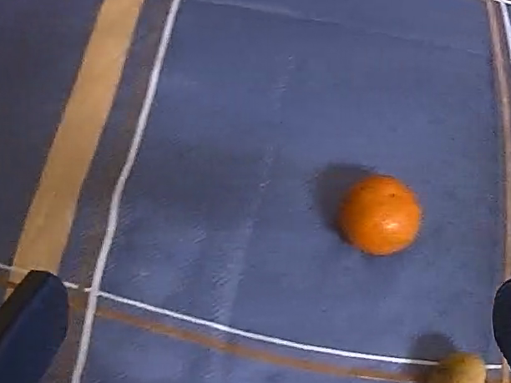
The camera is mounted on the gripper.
In this picture, how far from the camera is the orange? Reply in plain English.
=> It's roughly 21.0 cm from the lens.
Would a ruler show the orange as wider than 2 cm? True or false?
=> True
Give me the range from the camera to the small tan fruit. Reply in plain English.
=> Close to 17.9 cm.
